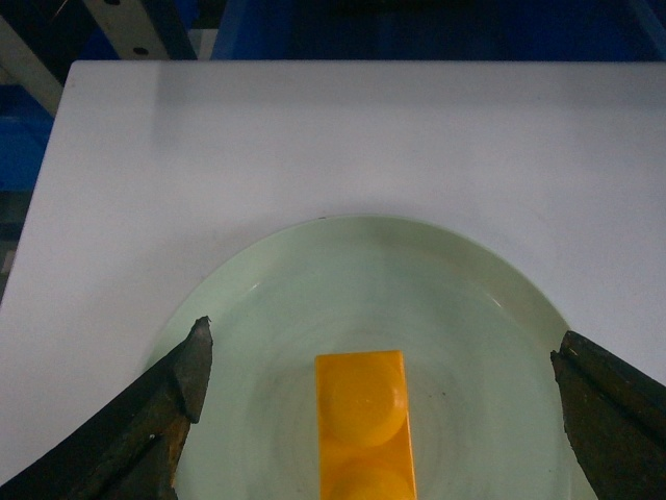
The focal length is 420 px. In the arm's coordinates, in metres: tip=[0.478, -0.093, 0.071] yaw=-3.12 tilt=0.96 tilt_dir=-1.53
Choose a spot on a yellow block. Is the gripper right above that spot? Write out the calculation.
Yellow block: at (366, 464)
Where the gripper would land: (375, 362)
Offset right in the picture ≈ -0.004 m
Offset up in the picture ≈ -0.027 m
Picture right, in the arm's axes = (cos(yaw), sin(yaw)) = (cos(-3.12), sin(-3.12)) = (-1.000, -0.022)
Picture up, in the arm's axes = (-sin(yaw), cos(yaw)) = (0.022, -1.000)
Move = offset right × picture right + offset up × picture up = -0.004 × (-1.000, -0.022) + (-0.027) × (0.022, -1.000) = (0.003, 0.027) m
New position = tip + move = (0.478, -0.093) + (0.003, 0.027) = (0.481, -0.066) m
Distance to move = √(0.003² + 0.027²) = 0.027 m
Lined up (within 0.02 m)? 0.027 ≥ 0.02, so no
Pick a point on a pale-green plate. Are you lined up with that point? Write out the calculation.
Pale-green plate: at (366, 281)
Where the gripper would land: (375, 362)
Offset right in the picture ≈ 0.000 m
Offset up in the picture ≈ 0.045 m
Picture right, in the arm's axes = (cos(yaw), sin(yaw)) = (cos(-3.12), sin(-3.12)) = (-1.000, -0.022)
Picture up, in the arm's axes = (-sin(yaw), cos(yaw)) = (0.022, -1.000)
Move = offset right × picture right + offset up × picture up = 0.000 × (-1.000, -0.022) + 0.045 × (0.022, -1.000) = (0.001, -0.045) m
New position = tip + move = (0.478, -0.093) + (0.001, -0.045) = (0.479, -0.138) m
Distance to move = √(0.001² + (-0.045)²) = 0.045 m
Lined up (within 0.02 m)? 0.045 ≥ 0.02, so no
